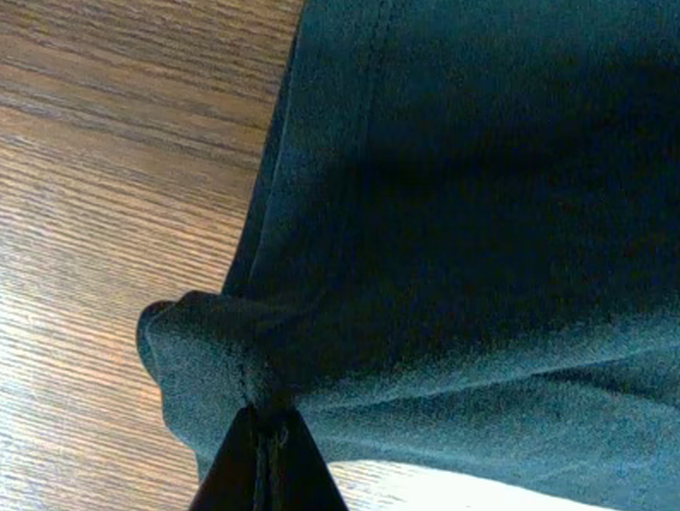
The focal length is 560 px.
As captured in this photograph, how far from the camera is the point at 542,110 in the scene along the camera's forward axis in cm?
16.3

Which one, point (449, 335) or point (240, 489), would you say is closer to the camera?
point (240, 489)

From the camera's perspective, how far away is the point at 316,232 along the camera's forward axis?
163 millimetres

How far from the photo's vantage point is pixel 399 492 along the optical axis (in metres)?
0.19

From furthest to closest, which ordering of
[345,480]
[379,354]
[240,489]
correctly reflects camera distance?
1. [345,480]
2. [379,354]
3. [240,489]

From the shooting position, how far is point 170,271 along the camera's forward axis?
0.540 ft

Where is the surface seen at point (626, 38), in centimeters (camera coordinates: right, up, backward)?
(7.7, 5.9, -15.9)

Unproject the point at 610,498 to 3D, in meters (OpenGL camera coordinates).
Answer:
(0.088, -0.080, -0.197)

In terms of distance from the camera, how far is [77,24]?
144mm

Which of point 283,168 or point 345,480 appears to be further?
point 345,480

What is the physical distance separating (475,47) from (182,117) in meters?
0.08

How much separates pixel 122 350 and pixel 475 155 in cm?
12.2

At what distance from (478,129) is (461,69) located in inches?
0.69

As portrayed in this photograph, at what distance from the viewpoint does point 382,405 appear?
0.17m

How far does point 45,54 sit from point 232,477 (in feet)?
0.44

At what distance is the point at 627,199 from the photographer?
170 mm

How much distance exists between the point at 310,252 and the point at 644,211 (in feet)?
0.32

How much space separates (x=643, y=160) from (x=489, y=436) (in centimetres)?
9.3

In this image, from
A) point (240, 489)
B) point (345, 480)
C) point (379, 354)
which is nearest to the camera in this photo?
point (240, 489)

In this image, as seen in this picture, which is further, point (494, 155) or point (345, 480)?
point (345, 480)

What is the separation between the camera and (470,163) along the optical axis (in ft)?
0.54

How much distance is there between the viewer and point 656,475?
0.638 feet

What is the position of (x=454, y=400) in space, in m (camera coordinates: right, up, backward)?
(0.034, -0.044, -0.174)
